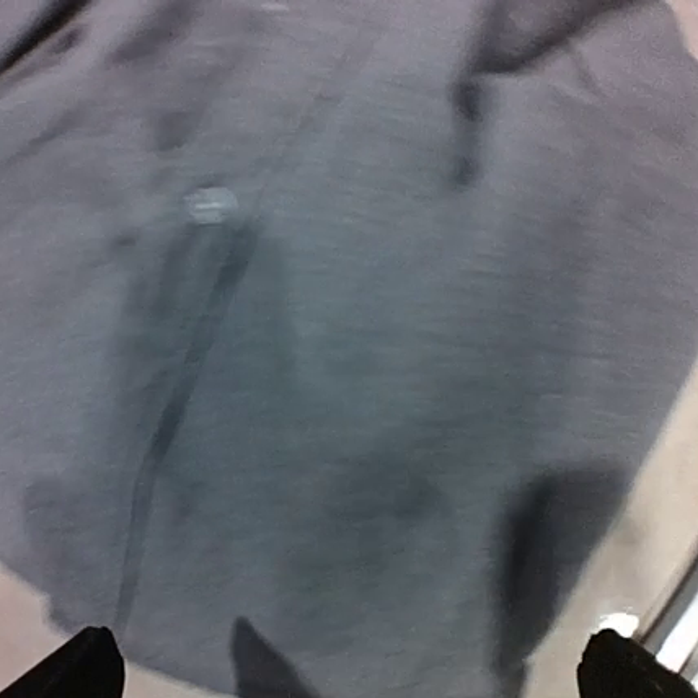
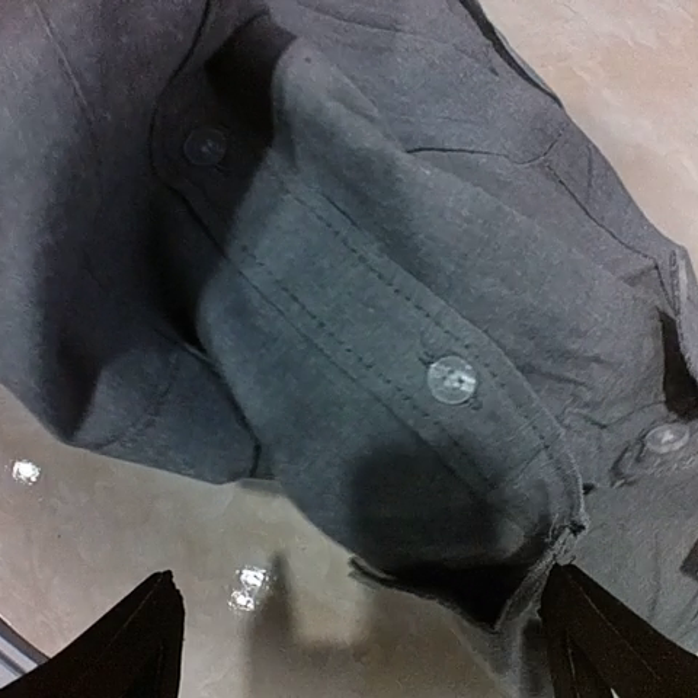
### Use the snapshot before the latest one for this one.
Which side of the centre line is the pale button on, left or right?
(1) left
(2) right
1

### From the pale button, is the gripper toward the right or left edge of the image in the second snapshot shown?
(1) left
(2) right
1

